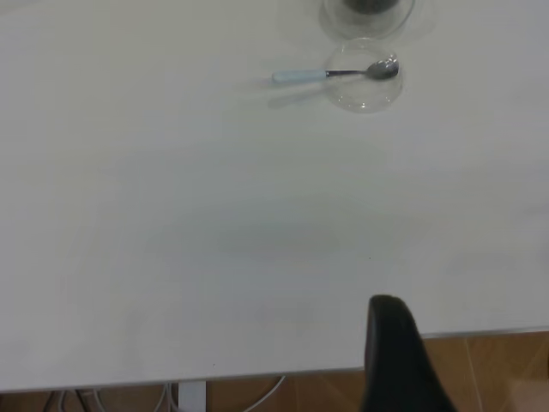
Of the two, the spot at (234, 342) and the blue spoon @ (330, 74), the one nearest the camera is the spot at (234, 342).
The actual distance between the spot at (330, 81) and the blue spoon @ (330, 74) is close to 10 millimeters.
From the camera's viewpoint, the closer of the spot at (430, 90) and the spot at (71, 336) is the spot at (71, 336).
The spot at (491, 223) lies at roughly 499 millimeters from the camera.
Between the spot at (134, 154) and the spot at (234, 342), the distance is 219 millimeters.
